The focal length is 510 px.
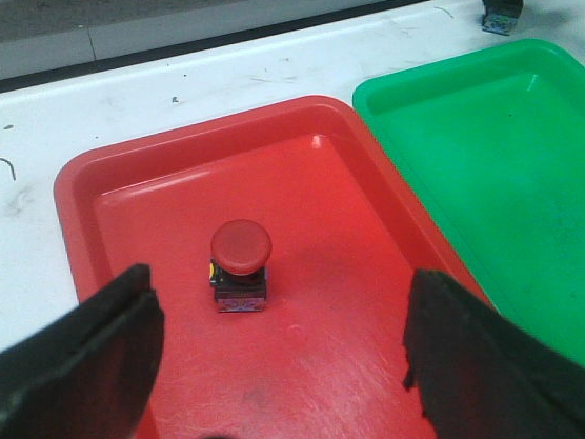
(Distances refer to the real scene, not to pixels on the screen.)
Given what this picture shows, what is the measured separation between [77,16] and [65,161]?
0.128 m

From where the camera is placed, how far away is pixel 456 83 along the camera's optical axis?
1.726 ft

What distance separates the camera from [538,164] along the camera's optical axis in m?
0.488

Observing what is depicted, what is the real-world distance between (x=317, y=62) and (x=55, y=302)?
0.345m

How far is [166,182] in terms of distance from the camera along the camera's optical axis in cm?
43.8

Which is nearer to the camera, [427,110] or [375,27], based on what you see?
[427,110]

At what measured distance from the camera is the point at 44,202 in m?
0.418

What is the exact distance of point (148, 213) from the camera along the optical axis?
42.0 cm

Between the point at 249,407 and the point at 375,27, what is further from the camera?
the point at 375,27

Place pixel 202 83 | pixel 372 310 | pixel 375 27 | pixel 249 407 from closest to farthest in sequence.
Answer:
pixel 249 407 < pixel 372 310 < pixel 202 83 < pixel 375 27

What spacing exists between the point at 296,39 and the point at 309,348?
1.148ft

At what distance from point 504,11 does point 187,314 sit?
48.9cm

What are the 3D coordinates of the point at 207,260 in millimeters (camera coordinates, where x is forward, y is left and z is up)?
(401, 65, -31)

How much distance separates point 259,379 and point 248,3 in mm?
366

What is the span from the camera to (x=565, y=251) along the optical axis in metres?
0.436

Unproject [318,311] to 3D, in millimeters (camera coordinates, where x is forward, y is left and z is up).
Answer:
(386, -19, -67)

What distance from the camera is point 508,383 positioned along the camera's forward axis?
7.8 centimetres

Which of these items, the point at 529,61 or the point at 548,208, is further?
the point at 529,61

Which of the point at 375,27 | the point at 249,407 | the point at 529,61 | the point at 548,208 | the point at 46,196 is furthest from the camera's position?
the point at 375,27

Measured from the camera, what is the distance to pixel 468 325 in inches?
3.49

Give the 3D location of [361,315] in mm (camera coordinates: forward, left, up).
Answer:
(387, -51, -70)

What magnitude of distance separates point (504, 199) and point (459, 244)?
0.094 metres

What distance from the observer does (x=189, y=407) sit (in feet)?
1.122
